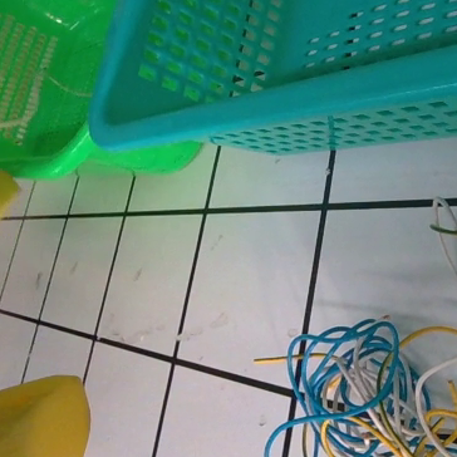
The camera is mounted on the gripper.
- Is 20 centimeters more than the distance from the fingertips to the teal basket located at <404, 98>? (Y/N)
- Y
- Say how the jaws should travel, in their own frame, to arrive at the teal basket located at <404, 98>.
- right: 3.2 centimeters, then up: 4.1 centimeters, then forward: 6.7 centimeters
